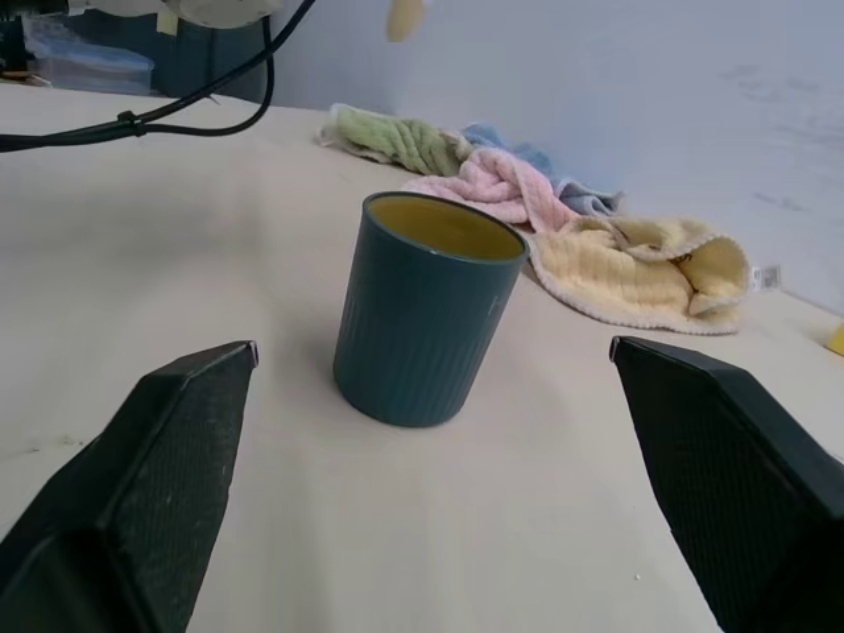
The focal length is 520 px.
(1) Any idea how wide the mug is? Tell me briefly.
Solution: 0.074 metres wide.
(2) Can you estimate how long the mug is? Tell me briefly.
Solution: close to 0.122 metres
